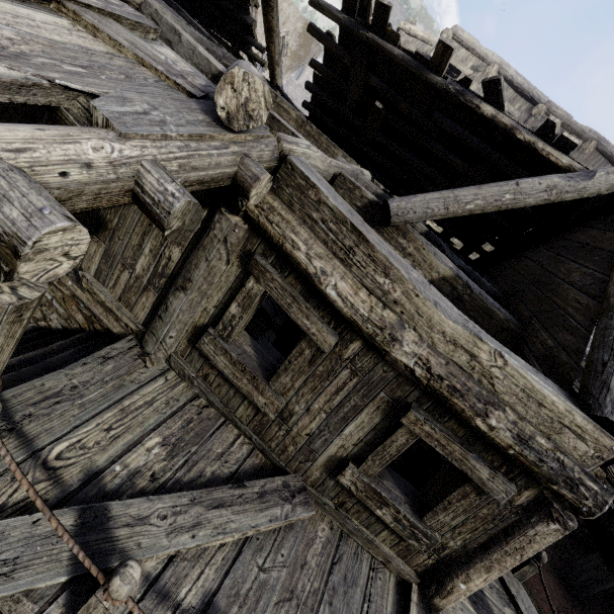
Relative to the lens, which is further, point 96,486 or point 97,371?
point 97,371

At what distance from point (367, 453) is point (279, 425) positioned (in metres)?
1.15

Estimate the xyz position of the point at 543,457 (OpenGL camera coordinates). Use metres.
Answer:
(2.31, -1.47, -3.14)

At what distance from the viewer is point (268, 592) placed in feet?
10.8

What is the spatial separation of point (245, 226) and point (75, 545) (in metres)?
3.02

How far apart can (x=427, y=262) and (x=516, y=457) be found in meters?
3.13

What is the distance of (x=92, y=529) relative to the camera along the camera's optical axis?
280cm

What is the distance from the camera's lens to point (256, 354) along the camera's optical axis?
4.33m

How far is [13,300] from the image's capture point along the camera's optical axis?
1.99 meters

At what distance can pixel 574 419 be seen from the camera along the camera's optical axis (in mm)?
3064

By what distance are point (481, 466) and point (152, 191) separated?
389cm

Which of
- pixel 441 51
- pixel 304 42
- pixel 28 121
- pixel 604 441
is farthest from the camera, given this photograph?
pixel 304 42

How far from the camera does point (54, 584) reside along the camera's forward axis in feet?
8.32

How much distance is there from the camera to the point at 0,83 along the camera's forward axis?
70.0 inches

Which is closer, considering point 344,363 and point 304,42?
point 344,363

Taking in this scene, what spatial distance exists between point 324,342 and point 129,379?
2423 mm

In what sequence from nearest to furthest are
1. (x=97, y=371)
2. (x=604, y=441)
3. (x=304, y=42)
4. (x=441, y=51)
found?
1. (x=604, y=441)
2. (x=97, y=371)
3. (x=441, y=51)
4. (x=304, y=42)

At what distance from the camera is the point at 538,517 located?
11.0 feet

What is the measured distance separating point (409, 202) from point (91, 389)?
16.4 ft

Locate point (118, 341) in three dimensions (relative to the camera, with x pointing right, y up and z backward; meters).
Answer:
(-2.42, -0.44, -4.23)

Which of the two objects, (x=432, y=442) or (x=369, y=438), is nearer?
(x=432, y=442)

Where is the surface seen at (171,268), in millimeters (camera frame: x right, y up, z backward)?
(-1681, 479, -4046)

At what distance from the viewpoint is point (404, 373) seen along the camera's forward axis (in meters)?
3.46
